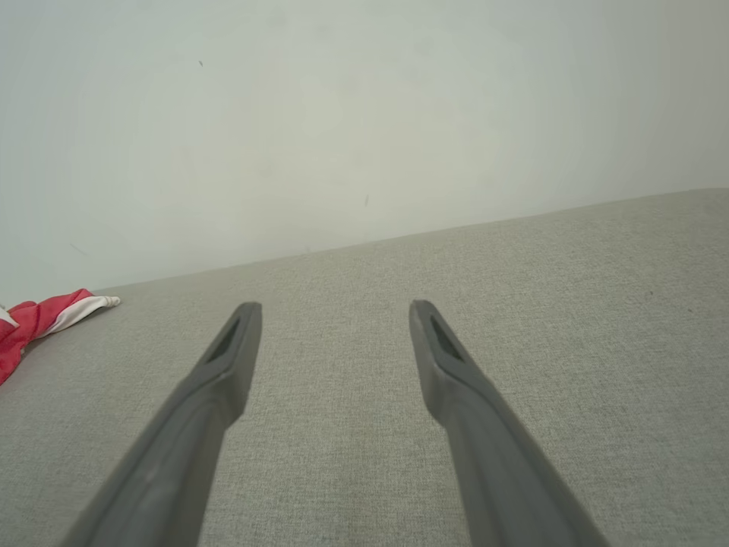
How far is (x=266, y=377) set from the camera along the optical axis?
0.274 meters

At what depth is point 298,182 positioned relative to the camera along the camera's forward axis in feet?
1.892

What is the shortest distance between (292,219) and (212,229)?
0.481 feet

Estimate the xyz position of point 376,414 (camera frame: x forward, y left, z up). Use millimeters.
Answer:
(229, -7, -86)

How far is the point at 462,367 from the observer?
8.5cm

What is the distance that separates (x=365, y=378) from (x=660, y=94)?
528 millimetres

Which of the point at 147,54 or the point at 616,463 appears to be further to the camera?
the point at 147,54

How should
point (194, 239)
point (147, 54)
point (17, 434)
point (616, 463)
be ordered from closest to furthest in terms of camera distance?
point (616, 463)
point (17, 434)
point (147, 54)
point (194, 239)

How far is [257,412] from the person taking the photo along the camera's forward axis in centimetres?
24.8

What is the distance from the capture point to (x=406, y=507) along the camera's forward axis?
0.183 m

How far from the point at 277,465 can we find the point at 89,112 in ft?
2.024

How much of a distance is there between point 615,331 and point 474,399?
0.217 m

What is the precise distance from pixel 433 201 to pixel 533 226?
200mm

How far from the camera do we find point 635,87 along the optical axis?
1.546ft

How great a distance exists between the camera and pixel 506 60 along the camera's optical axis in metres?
0.469

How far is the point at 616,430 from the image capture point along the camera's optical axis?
19.2 centimetres

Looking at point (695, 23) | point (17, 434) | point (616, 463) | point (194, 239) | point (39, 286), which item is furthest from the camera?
point (39, 286)

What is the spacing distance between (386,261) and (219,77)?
363 millimetres

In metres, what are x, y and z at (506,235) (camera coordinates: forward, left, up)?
(0.386, -0.145, 0.039)

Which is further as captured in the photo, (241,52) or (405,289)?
(241,52)

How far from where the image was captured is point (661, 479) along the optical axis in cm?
17.0

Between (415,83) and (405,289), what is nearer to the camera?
(405,289)

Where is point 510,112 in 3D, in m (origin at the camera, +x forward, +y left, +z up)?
(0.501, -0.196, 0.216)
